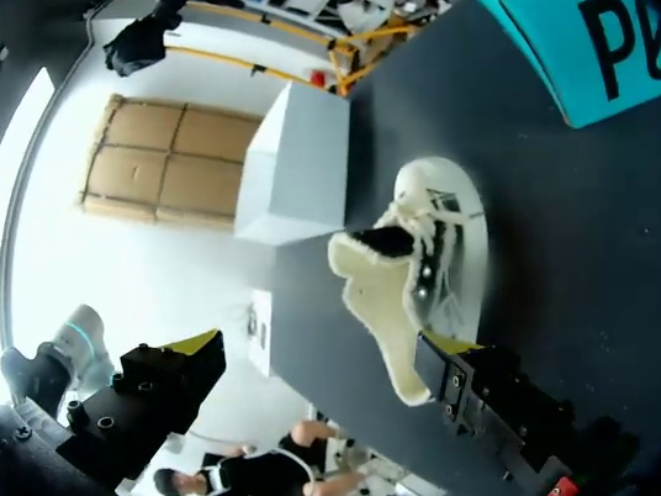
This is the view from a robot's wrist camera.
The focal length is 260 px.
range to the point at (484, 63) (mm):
222
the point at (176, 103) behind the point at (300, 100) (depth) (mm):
858
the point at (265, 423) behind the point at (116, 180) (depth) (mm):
390
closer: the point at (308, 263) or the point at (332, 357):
point at (332, 357)
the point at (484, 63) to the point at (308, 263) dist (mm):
506
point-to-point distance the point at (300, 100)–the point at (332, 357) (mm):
487
